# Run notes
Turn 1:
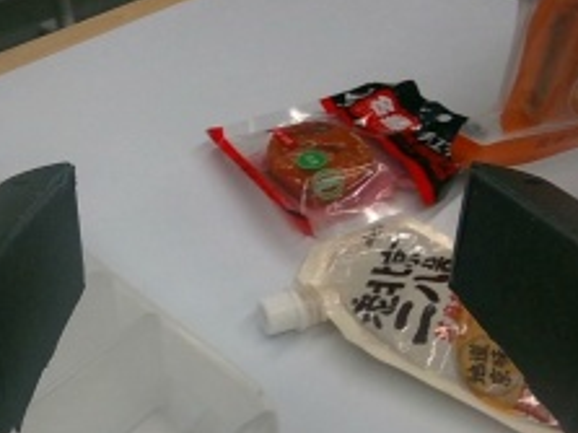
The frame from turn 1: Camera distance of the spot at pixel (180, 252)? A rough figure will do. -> 291 mm.
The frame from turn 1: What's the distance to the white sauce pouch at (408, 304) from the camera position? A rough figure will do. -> 254 mm.
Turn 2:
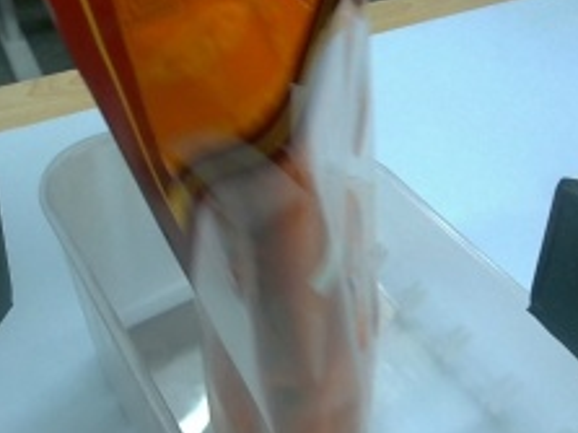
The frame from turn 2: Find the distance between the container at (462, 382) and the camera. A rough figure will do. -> 236 mm.
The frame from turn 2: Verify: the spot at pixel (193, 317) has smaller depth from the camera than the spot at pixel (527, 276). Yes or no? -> Yes.
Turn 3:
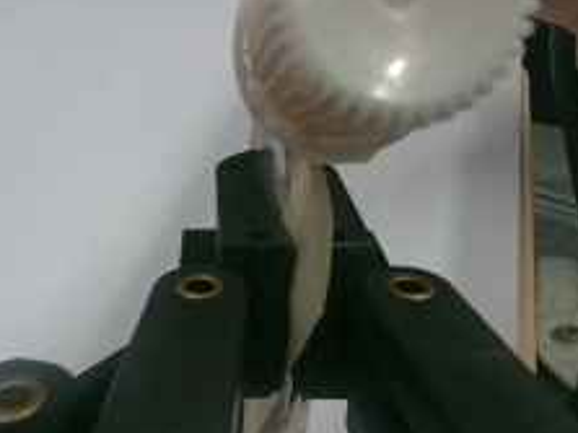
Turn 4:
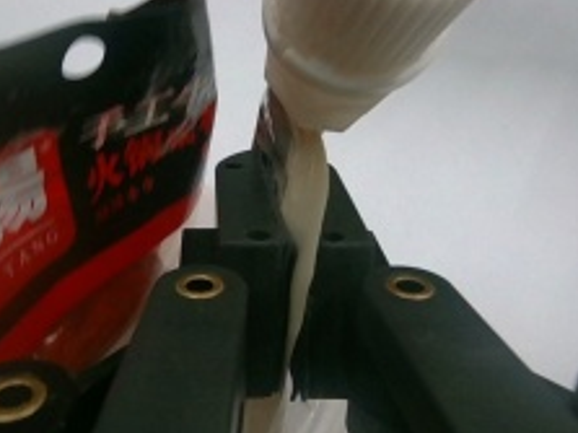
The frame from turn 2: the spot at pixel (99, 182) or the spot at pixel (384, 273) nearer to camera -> The spot at pixel (99, 182).
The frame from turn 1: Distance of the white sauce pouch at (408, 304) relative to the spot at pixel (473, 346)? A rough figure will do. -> 31 mm.
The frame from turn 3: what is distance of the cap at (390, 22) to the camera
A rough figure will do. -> 70 mm.
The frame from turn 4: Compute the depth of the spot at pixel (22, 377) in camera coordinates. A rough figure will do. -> 60 mm.
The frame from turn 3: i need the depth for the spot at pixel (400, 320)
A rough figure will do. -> 72 mm.
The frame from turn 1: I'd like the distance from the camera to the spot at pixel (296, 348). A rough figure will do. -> 254 mm.
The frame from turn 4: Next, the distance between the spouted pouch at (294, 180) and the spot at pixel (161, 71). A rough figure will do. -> 41 mm.
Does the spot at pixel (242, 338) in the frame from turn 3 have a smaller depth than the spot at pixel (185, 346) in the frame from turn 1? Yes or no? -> Yes.
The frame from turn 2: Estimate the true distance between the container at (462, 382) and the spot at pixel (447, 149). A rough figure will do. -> 158 mm.
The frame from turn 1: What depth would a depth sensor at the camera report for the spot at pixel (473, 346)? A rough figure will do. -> 242 mm.
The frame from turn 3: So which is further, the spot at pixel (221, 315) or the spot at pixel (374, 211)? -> The spot at pixel (374, 211).
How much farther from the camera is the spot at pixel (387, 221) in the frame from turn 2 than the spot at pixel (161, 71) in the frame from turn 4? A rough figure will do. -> 138 mm.
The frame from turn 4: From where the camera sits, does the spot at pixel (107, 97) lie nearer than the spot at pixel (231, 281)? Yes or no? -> No.
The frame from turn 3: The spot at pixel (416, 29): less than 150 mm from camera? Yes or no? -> Yes.
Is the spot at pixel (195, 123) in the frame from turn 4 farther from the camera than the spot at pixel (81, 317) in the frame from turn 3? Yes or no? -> No.
